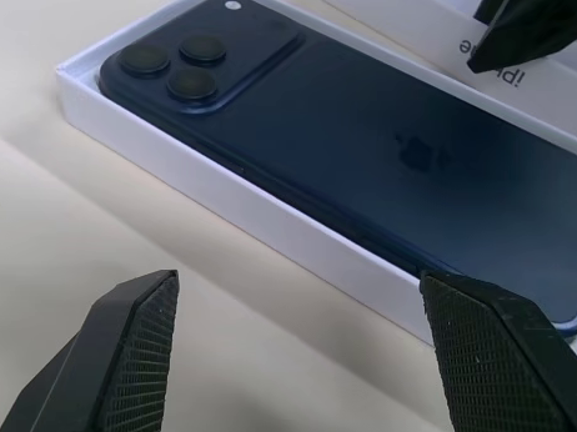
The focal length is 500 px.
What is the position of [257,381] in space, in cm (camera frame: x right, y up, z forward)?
(-0.7, -3.8, 11.1)

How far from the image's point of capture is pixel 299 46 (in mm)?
175

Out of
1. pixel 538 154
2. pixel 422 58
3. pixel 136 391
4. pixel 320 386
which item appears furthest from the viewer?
pixel 422 58

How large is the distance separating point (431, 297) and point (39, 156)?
0.116 metres

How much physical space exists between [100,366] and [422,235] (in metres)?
0.090

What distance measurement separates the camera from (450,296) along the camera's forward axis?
97 millimetres

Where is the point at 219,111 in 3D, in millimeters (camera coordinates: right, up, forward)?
(-20, 30, 146)

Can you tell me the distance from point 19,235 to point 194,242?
4.5 centimetres

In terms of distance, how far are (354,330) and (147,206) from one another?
6.7 centimetres

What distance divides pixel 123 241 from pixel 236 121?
47 mm

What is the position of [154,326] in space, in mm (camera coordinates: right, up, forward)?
(-24, -20, 85)

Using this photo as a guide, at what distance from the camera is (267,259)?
13.6 cm

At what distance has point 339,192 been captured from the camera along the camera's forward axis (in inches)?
5.31

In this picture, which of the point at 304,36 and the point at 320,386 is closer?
the point at 320,386

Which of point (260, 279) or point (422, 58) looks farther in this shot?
point (422, 58)

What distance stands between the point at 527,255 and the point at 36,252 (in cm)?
12.6

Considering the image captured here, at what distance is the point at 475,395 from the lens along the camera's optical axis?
0.079m

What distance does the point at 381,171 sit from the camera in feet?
0.465

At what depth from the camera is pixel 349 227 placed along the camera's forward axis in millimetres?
130

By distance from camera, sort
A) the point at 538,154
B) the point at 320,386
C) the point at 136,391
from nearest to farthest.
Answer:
the point at 136,391, the point at 320,386, the point at 538,154

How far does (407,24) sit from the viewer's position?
22.1 centimetres

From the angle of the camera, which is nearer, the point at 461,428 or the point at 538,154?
the point at 461,428

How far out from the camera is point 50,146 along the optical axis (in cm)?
14.7
